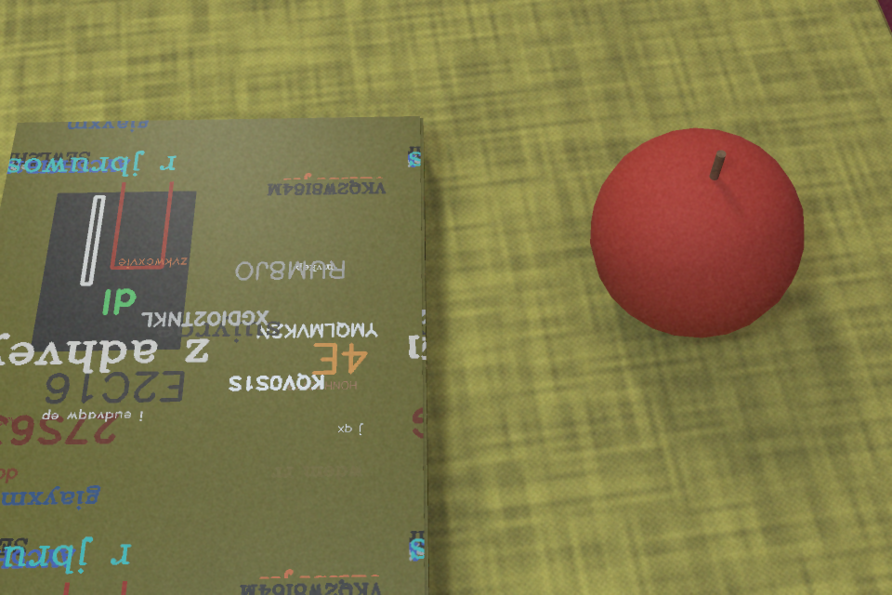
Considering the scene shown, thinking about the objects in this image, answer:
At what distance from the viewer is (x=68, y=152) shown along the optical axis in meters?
0.375

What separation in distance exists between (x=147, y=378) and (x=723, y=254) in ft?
0.529

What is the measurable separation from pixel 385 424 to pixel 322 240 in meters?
0.063

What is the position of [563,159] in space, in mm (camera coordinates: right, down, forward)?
(39, -46, 398)

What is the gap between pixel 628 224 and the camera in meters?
0.330

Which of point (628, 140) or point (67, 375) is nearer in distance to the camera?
point (67, 375)

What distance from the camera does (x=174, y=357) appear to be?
1.112 feet

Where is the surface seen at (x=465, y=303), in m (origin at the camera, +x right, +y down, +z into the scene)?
(0.006, 0.002, 0.371)

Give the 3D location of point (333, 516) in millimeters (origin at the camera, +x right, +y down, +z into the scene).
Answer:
(-30, 57, 315)

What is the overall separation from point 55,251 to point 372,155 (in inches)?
3.90

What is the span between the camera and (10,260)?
1.165 feet

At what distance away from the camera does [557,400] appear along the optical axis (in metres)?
0.354

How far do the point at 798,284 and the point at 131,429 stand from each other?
0.670 feet

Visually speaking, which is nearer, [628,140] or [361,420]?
[361,420]

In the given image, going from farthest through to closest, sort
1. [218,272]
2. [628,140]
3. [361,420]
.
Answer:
[628,140], [218,272], [361,420]

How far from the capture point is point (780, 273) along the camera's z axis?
1.082ft

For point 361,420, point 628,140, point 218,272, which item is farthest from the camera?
point 628,140

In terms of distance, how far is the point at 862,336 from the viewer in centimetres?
36.5

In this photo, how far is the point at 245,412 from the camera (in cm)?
33.0

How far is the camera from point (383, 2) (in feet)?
1.423

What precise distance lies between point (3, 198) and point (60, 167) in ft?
0.064

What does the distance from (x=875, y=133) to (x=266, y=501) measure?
0.774ft
